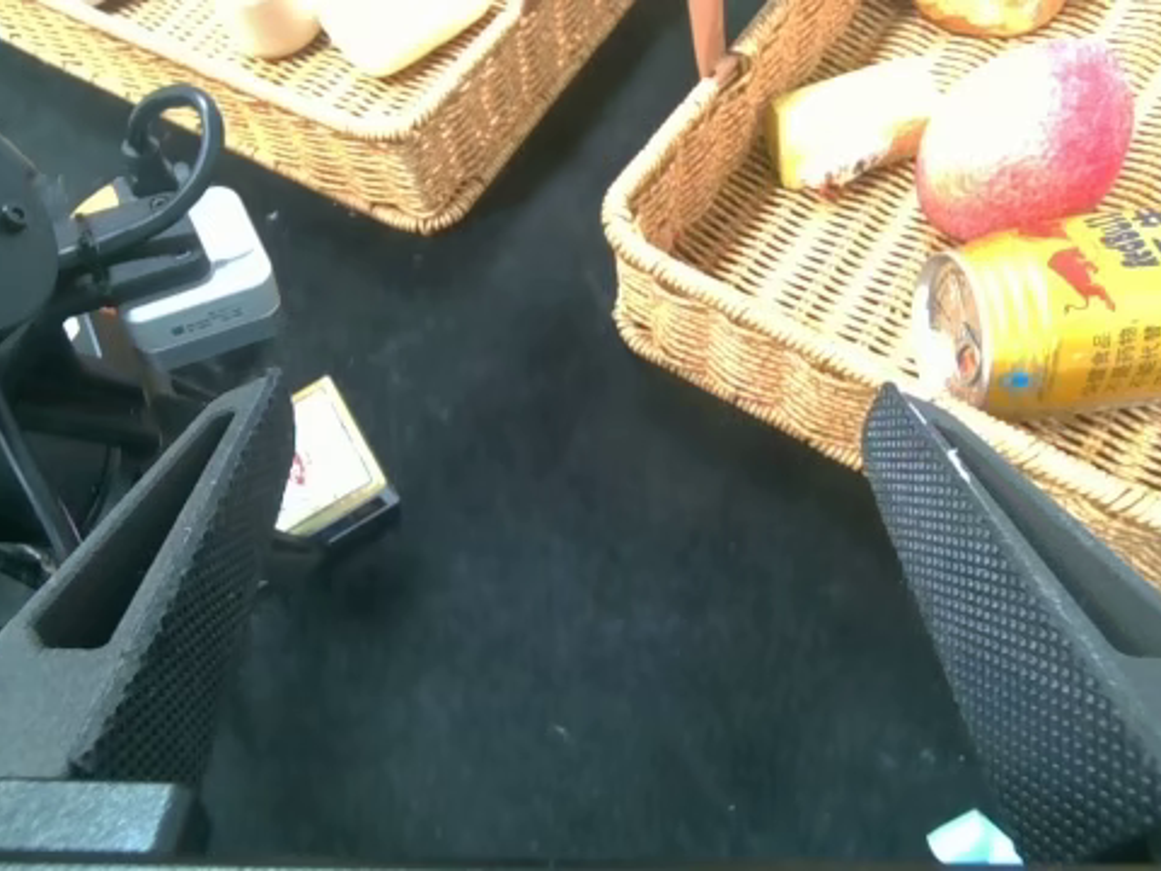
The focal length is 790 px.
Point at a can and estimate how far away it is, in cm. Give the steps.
Location: (1118, 306)
Endpoints: (1095, 215), (1122, 401)
Size in the image = √((1122 - 1095)² + (401 - 215)²) = 188 px
Physical size ≈ 6.1 cm
Depth = focal length · physical size / size in the image = 790 · 6.1 / 188 = 25.6 cm
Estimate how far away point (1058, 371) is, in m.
0.243
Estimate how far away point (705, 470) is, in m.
0.309
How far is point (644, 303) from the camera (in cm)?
31.5
